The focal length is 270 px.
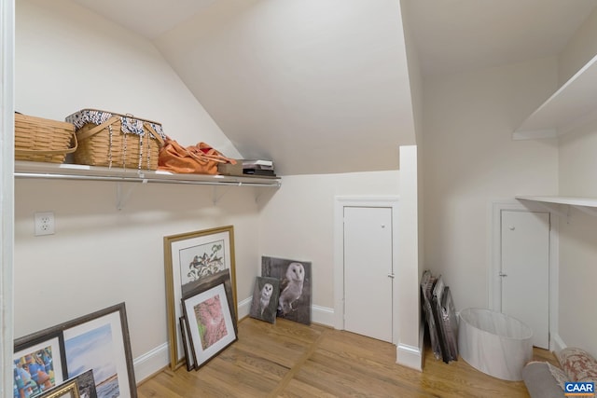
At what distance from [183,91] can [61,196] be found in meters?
1.19

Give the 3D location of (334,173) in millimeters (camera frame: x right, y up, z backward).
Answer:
(349, 245, -2596)

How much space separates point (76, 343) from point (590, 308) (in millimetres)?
3119

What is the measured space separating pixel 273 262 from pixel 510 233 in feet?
7.32

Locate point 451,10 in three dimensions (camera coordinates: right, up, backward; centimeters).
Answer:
(97, 120, -170)

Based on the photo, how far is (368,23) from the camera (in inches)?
59.2

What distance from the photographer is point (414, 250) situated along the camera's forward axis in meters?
2.04

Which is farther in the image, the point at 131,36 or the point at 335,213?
the point at 335,213

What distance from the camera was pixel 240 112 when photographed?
229 centimetres

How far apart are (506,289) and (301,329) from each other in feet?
6.16

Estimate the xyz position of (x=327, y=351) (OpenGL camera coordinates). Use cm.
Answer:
(24, -126, -220)

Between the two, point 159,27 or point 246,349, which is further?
point 246,349

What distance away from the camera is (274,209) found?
290 centimetres

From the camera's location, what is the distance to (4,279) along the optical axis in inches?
18.2

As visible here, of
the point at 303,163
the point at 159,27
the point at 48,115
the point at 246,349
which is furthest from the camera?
the point at 303,163

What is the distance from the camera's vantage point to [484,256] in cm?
245

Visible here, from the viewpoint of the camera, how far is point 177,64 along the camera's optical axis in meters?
2.09

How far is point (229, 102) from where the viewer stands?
224 cm

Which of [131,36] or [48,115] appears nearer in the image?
[48,115]

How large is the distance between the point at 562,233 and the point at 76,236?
3.44 m

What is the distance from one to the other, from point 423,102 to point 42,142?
9.43 feet

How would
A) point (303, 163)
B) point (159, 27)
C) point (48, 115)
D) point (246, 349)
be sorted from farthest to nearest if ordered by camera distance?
point (303, 163) > point (246, 349) > point (159, 27) > point (48, 115)

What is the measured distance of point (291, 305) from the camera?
2.73 m
